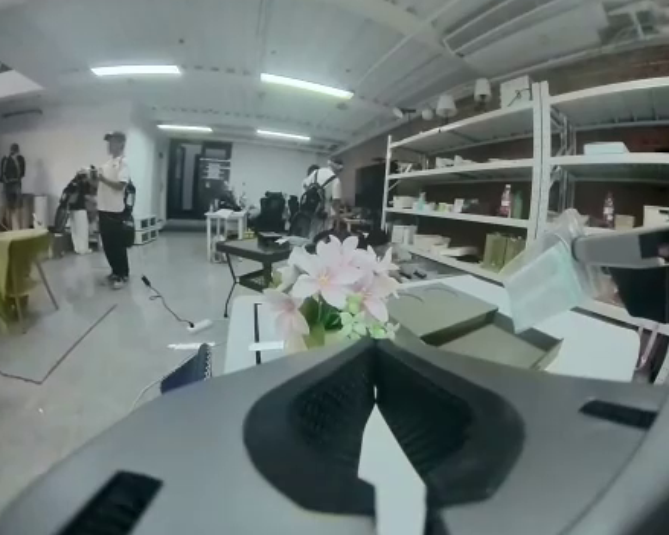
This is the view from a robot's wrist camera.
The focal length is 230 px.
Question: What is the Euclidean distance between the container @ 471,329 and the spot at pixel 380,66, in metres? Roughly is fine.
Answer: My estimate is 3.23 metres.

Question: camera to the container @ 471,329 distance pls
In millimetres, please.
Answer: 406 millimetres or so.

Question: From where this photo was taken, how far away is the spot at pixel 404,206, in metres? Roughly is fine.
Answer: The spot at pixel 404,206 sits about 2.52 metres away.

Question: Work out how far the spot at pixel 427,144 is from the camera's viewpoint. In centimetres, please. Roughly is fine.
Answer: Its depth is about 229 centimetres.

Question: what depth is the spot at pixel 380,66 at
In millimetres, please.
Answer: I'd estimate 2209 millimetres.

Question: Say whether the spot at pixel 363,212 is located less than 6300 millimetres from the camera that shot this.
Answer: Yes

